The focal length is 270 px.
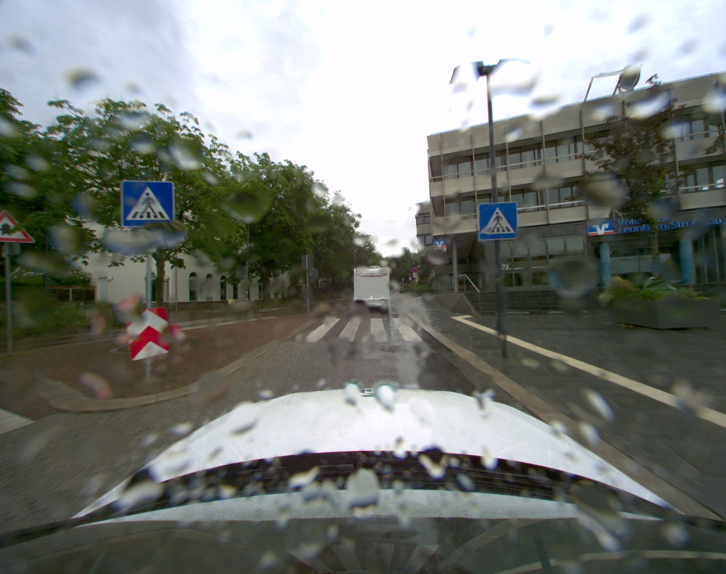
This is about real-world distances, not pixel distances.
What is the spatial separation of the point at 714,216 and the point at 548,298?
12046mm

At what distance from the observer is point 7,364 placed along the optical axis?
603 cm

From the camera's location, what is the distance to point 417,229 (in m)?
44.5

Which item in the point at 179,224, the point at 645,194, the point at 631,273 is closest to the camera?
the point at 179,224

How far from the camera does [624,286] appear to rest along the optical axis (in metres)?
7.78

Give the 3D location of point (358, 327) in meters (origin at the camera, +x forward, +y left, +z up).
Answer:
(10.35, 0.37, -1.57)

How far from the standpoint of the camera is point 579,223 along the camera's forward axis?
16.5 meters

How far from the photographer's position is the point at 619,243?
16.5 meters

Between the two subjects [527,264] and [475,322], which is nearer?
[475,322]

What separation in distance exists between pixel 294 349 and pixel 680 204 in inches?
1028

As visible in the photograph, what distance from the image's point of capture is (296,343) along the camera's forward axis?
24.4 feet

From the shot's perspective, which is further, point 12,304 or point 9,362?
point 12,304

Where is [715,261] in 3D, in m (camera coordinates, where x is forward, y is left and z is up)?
(14.83, -18.98, 1.26)

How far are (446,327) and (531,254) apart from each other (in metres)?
11.5

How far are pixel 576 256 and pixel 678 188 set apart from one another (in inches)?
544

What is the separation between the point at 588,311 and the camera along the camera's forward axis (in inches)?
409

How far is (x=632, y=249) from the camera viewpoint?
60.7 ft

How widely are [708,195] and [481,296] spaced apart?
1857 centimetres

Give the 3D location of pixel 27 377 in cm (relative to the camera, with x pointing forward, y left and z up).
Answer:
(499, 627, -166)

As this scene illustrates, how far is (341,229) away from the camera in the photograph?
90.8ft

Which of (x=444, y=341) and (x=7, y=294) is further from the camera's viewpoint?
(x=7, y=294)

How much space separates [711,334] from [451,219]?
23.7 feet

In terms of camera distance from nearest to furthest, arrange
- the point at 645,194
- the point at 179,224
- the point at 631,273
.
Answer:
the point at 179,224
the point at 645,194
the point at 631,273
